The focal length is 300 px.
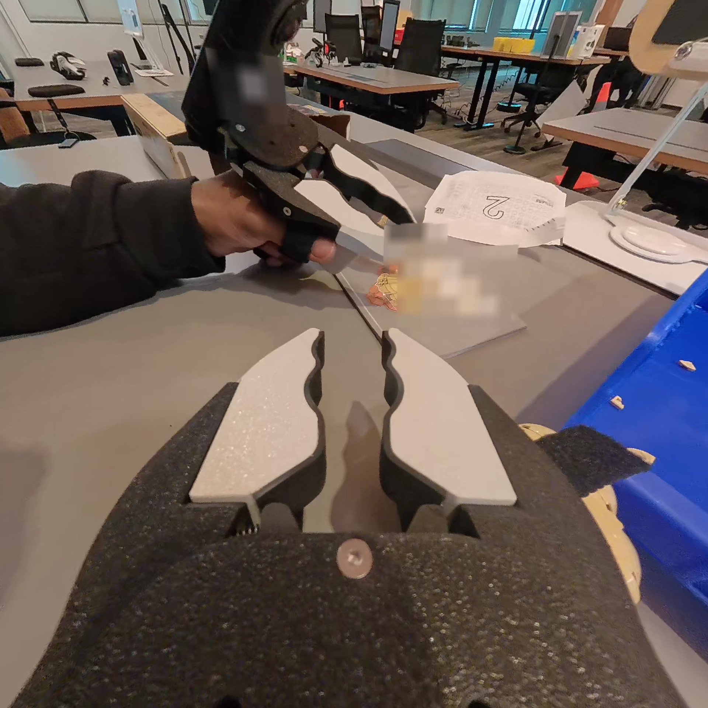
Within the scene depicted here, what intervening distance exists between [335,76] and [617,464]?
2.951m

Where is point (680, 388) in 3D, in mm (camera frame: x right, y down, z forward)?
(239, 25, 218)

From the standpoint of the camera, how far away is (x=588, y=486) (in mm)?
87

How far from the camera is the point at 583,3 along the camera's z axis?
488.2 centimetres

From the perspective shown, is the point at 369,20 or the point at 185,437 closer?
the point at 185,437

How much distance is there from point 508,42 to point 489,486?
203.21 inches

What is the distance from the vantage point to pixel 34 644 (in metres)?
0.123

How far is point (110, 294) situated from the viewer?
0.810ft

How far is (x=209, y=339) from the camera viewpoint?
23.9cm

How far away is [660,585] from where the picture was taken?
0.143 m

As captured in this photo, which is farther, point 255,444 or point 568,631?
point 255,444

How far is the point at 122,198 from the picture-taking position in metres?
0.230

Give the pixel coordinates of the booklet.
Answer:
[479, 333]

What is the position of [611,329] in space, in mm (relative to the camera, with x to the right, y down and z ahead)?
(228, -21, 262)

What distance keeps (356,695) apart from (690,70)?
0.545 meters

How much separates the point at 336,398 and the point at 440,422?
13.1 cm

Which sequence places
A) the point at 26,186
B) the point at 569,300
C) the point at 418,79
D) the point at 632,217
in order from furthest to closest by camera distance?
the point at 418,79 → the point at 632,217 → the point at 569,300 → the point at 26,186

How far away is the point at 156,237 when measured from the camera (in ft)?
0.786
